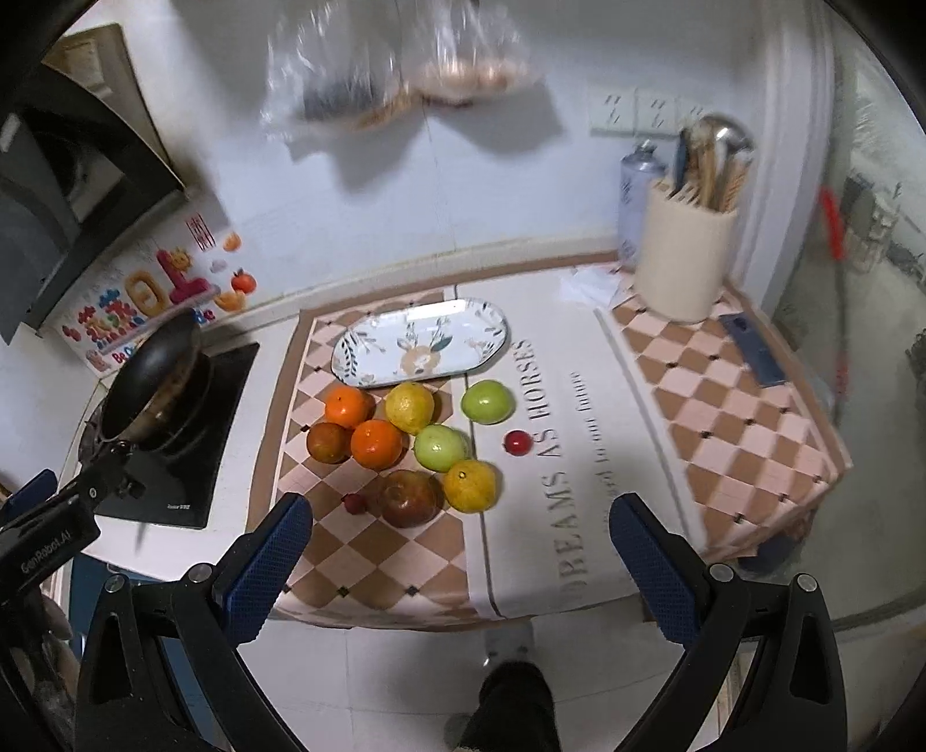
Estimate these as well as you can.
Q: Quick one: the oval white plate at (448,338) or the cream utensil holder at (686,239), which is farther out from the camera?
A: The oval white plate
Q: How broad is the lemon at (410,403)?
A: 6.2 cm
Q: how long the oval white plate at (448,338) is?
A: 27.8 cm
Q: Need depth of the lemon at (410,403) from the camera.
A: 42.7 cm
